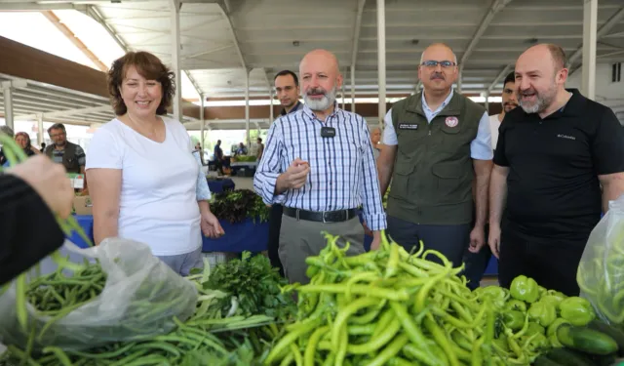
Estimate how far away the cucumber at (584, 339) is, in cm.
122.2
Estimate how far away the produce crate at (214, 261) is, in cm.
479.3
